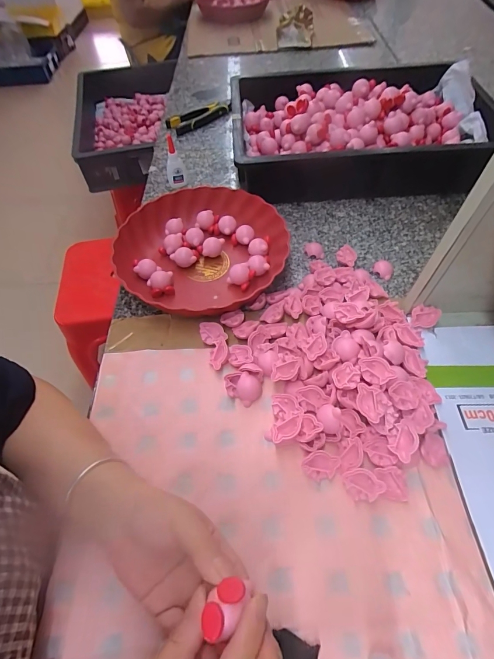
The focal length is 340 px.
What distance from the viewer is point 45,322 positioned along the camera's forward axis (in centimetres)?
169.2

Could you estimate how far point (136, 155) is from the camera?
0.920 meters

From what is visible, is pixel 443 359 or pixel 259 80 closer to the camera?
pixel 443 359

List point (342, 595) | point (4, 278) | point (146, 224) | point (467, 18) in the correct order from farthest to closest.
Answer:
point (4, 278), point (467, 18), point (146, 224), point (342, 595)

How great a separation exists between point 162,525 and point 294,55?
1096 mm

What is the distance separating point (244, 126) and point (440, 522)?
2.136 feet

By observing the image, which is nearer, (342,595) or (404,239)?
(342,595)

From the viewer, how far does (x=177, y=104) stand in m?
0.792

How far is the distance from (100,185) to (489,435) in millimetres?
1000

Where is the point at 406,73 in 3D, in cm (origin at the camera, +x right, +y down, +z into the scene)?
(29.9, -48.3, 64.0)

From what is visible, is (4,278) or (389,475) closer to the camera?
(389,475)

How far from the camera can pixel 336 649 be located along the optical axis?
10.84 inches

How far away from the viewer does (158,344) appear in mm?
429

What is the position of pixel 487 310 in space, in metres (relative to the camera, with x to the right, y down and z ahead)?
(0.294, -0.024, 0.426)

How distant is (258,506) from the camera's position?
1.083ft

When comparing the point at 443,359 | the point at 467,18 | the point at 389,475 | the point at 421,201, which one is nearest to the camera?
the point at 389,475

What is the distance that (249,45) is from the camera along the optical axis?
3.079 feet

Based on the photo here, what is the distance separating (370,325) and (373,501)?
183mm

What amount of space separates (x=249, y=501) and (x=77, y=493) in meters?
0.153

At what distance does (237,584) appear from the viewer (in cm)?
21.3

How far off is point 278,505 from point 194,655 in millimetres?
150

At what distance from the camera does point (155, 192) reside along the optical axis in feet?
1.979

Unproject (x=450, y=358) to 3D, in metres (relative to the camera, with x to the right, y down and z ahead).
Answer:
(0.229, 0.032, 0.392)
